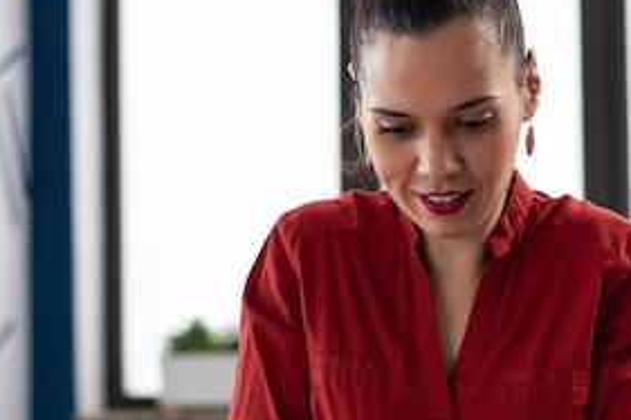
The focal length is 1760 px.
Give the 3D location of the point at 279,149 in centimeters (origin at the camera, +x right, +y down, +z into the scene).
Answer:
(-10, -17, 493)

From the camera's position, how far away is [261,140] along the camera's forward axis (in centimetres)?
495

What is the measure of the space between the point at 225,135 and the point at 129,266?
0.46 m

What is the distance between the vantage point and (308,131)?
4927mm

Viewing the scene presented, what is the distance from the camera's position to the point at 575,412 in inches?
64.0

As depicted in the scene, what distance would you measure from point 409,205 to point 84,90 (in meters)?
3.38

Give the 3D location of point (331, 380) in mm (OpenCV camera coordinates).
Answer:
(15, 161, 1661)

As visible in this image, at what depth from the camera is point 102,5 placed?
509cm

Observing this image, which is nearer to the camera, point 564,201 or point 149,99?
point 564,201

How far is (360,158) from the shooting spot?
6.31 feet

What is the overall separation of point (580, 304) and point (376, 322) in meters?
0.20

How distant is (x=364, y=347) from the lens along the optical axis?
1.66 metres

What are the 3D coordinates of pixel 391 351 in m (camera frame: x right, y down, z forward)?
(0.07, 0.13, 1.66)

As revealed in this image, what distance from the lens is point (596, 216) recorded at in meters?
1.73

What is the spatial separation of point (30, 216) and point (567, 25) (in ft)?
5.14

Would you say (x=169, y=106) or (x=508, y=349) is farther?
(x=169, y=106)

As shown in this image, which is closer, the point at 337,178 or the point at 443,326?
the point at 443,326

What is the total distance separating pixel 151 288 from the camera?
499 cm

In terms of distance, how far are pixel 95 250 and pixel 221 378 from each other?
65cm

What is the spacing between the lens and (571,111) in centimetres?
477

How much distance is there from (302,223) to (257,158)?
3.22 meters
